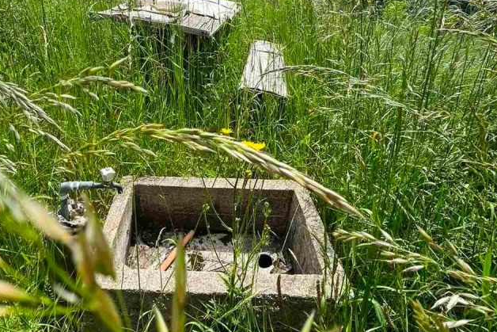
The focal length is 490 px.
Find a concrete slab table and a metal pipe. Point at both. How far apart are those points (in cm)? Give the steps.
Concrete slab table: pixel (175, 12), depth ≈ 242.7 cm
Metal pipe: pixel (81, 188), depth ≈ 170.5 cm
Difference across the image ≈ 84.9 cm
Depth difference = 242.7 - 170.5 = 72.2 cm
Distance = √(difference across the image² + depth difference²) = √(84.9² + 72.2²) = 111.4 cm
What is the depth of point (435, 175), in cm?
164.7
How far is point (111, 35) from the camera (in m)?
2.602
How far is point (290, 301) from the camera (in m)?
1.419
